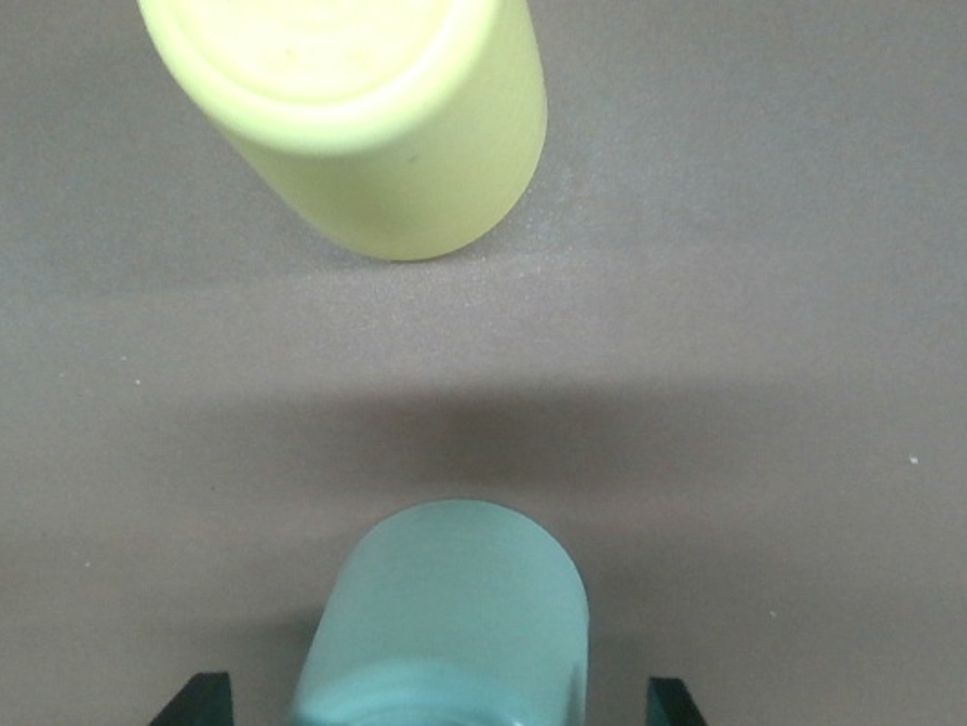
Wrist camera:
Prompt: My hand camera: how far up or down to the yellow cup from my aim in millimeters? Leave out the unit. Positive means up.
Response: +115

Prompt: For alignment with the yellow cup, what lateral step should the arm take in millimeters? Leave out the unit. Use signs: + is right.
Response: -6

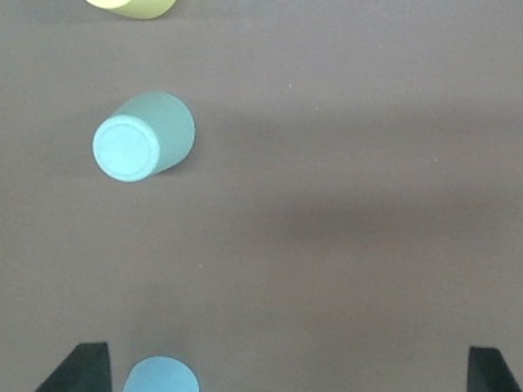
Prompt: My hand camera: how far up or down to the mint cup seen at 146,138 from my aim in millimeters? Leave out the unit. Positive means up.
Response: +23

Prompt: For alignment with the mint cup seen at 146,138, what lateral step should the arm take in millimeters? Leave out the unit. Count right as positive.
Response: -141

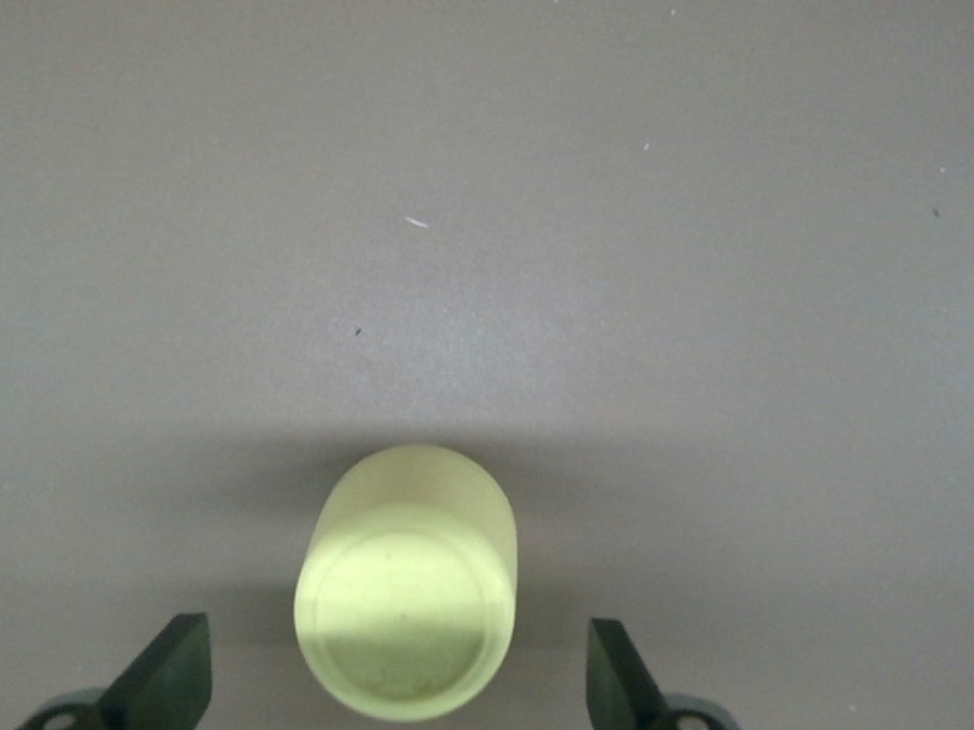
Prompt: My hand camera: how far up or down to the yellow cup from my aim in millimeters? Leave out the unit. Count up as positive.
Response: +15

